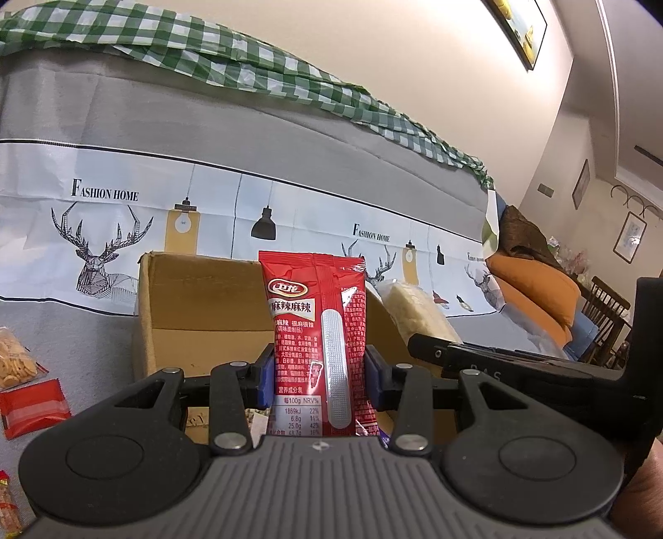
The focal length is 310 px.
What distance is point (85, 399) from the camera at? 22.7cm
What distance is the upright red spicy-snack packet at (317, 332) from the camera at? 13.6cm
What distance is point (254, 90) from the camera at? 48.2cm
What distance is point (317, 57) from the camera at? 62.4cm
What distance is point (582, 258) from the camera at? 252.1cm
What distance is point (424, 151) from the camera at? 84.4cm
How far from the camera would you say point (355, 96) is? 63.9cm
